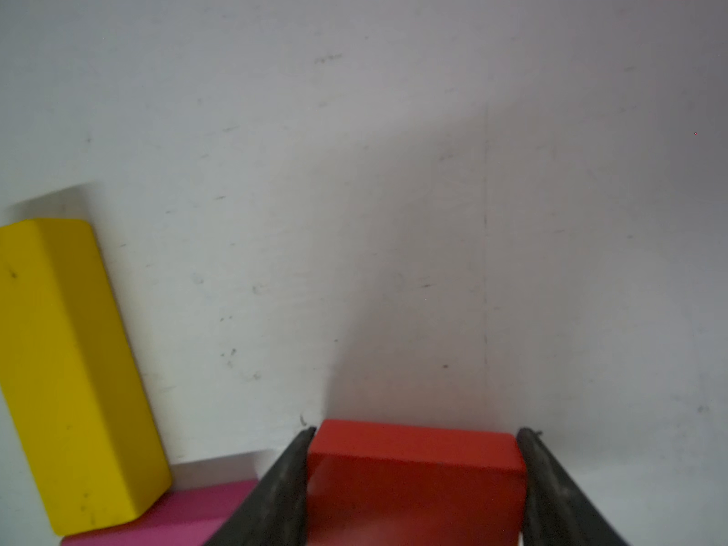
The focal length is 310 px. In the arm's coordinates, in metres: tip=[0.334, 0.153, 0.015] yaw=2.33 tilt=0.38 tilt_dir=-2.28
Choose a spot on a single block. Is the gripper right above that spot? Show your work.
Single block: at (416, 472)
Spot straight below the gripper: (424, 448)
Offset right in the image ≈ -0.003 m
Offset up in the image ≈ 0.003 m
Image right, in the arm's axes = (cos(yaw), sin(yaw)) = (cos(2.33), sin(2.33)) = (-0.688, 0.725)
Image up, in the arm's axes = (-sin(yaw), cos(yaw)) = (-0.725, -0.688)
Move = offset right × image right + offset up × image up = -0.003 × (-0.688, 0.725) + 0.003 × (-0.725, -0.688) = (0.000, -0.004) m
Goal = tip + move = (0.334, 0.153) + (0.000, -0.004) = (0.334, 0.149) m
Length of the move = √(0.000² + (-0.004)²) = 0.004 m
Lined up (within 0.02 m)? 0.004 < 0.02, so yes
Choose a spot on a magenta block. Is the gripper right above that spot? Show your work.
Magenta block: at (184, 513)
Spot straight below the gripper: (424, 448)
Offset right in the image ≈ -0.077 m
Offset up in the image ≈ -0.022 m
Image right, in the arm's axes = (cos(yaw), sin(yaw)) = (cos(2.33), sin(2.33)) = (-0.688, 0.725)
Image up, in the arm's axes = (-sin(yaw), cos(yaw)) = (-0.725, -0.688)
Move = offset right × image right + offset up × image up = -0.077 × (-0.688, 0.725) + (-0.022) × (-0.725, -0.688) = (0.069, -0.041) m
Goal = tip + move = (0.334, 0.153) + (0.069, -0.041) = (0.403, 0.112) m
Length of the move = √(0.069² + (-0.041)²) = 0.080 m
Lined up (within 0.02 m)? 0.080 ≥ 0.02, so no
